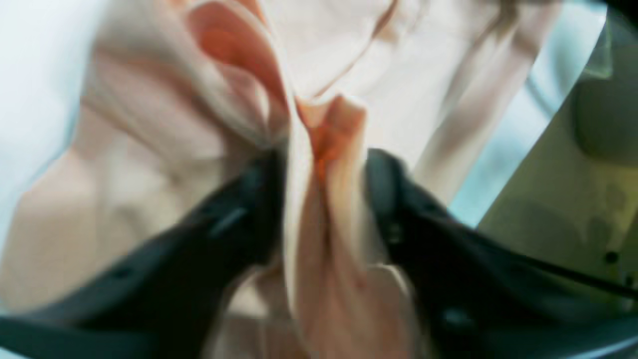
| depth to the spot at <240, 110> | 0.107 m |
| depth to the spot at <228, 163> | 0.112 m |
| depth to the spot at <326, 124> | 0.111 m |
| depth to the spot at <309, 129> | 0.110 m |
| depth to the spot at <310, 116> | 0.110 m |
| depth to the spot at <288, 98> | 0.107 m |
